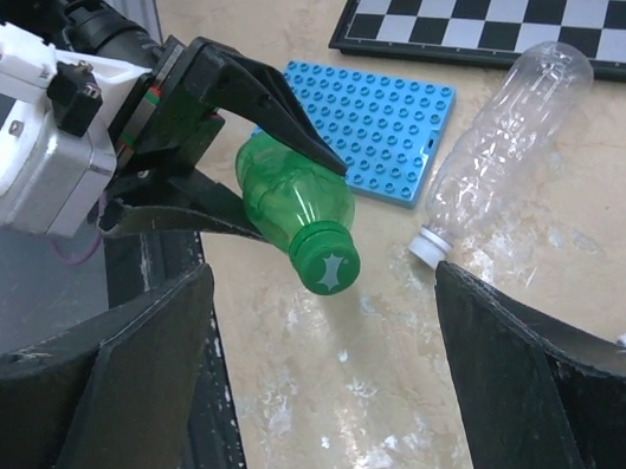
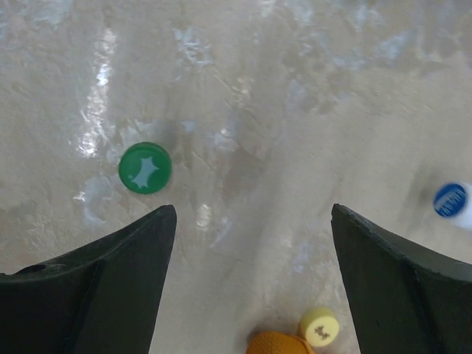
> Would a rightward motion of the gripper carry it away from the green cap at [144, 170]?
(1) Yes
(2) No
(1)
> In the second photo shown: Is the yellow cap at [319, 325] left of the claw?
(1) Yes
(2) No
(2)
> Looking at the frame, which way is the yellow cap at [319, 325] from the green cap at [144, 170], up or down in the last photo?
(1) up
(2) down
(2)
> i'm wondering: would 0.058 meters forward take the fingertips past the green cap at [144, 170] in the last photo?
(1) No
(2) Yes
(2)
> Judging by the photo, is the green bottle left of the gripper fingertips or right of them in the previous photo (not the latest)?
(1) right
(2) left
(2)
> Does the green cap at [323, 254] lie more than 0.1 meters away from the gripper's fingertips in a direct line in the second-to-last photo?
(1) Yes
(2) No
(2)
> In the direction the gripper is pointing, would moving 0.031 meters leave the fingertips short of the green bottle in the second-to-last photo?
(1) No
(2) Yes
(2)
